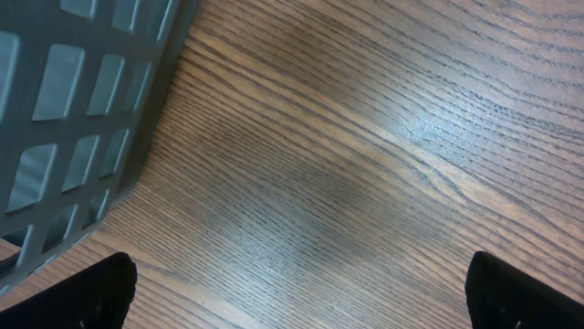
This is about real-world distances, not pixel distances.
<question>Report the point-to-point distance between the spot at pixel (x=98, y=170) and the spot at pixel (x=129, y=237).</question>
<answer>roughly 94 mm</answer>
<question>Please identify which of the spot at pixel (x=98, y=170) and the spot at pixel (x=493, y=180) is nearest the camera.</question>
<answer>the spot at pixel (x=98, y=170)</answer>
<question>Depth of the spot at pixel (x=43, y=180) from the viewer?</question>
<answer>roughly 114 mm</answer>
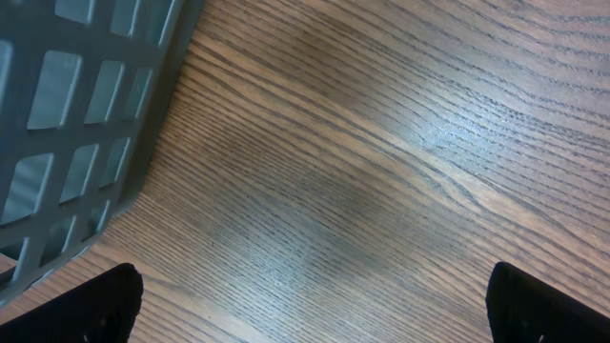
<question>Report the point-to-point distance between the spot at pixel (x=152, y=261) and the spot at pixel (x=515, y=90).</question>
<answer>roughly 255 mm</answer>
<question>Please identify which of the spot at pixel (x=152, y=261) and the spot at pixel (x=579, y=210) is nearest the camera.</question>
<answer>the spot at pixel (x=579, y=210)</answer>
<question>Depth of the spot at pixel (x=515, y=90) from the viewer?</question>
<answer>roughly 165 mm</answer>
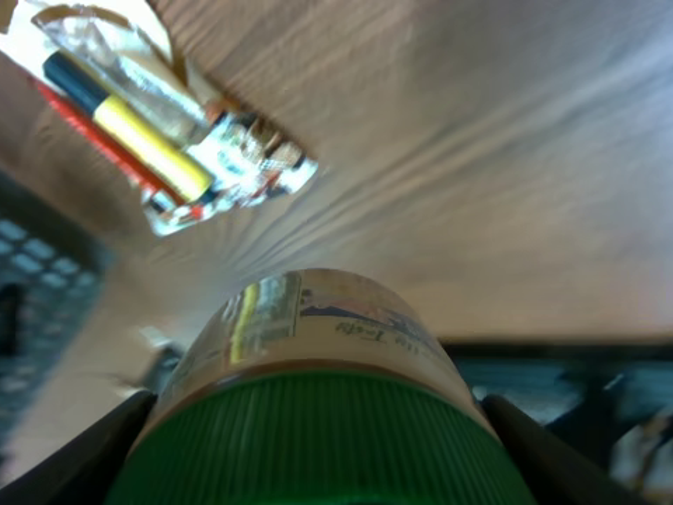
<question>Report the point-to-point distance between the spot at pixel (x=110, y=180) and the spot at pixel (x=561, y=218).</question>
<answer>roughly 379 mm</answer>
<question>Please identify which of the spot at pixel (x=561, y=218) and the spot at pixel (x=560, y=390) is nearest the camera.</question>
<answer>the spot at pixel (x=561, y=218)</answer>
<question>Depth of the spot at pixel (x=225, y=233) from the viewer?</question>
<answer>roughly 415 mm</answer>
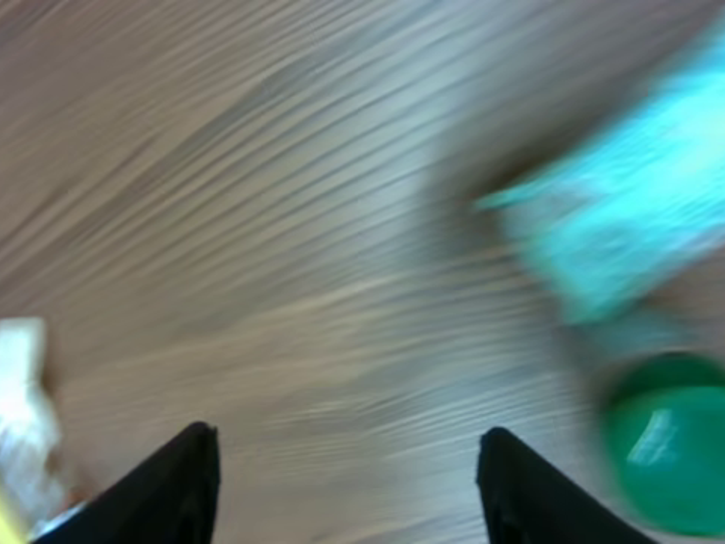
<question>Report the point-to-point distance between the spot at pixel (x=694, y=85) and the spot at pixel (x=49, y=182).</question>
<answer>roughly 346 mm</answer>
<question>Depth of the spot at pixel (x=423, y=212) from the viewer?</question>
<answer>roughly 256 mm</answer>
